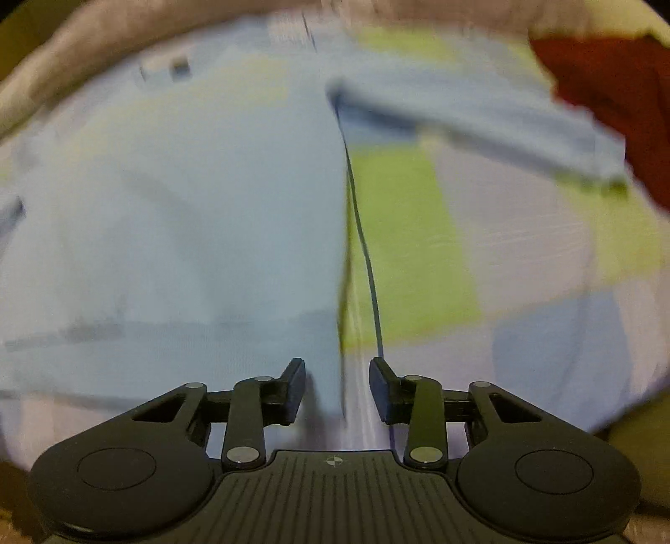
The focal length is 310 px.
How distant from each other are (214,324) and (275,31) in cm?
58.7

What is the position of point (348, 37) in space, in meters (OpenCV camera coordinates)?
(0.039, -0.455, 0.420)

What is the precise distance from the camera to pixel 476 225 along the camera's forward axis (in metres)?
0.245

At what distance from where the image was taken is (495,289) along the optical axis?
8.62 inches

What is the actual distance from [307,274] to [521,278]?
177 mm

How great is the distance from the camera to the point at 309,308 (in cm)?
22.1

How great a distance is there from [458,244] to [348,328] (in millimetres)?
117

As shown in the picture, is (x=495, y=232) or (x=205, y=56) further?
(x=205, y=56)

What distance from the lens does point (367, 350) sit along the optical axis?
20.7 cm

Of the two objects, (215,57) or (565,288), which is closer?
(565,288)

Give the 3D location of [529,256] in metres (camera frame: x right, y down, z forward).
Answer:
(0.178, -0.028, 0.228)

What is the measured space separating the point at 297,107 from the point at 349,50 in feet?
0.677

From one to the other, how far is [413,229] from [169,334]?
0.215 meters

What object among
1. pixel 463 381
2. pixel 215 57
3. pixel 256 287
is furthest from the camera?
pixel 215 57

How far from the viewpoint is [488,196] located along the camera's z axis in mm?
258

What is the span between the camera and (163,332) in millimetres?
219

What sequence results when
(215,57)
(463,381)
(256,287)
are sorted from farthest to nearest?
(215,57) → (256,287) → (463,381)

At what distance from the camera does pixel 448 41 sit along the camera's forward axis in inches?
16.24

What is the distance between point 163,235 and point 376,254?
19.3 centimetres

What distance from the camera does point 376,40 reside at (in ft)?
1.353

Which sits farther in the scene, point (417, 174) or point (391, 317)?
point (417, 174)

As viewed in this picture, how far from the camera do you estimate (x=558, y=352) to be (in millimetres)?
191

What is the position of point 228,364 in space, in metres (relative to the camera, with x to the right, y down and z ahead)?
(-0.070, 0.054, 0.207)
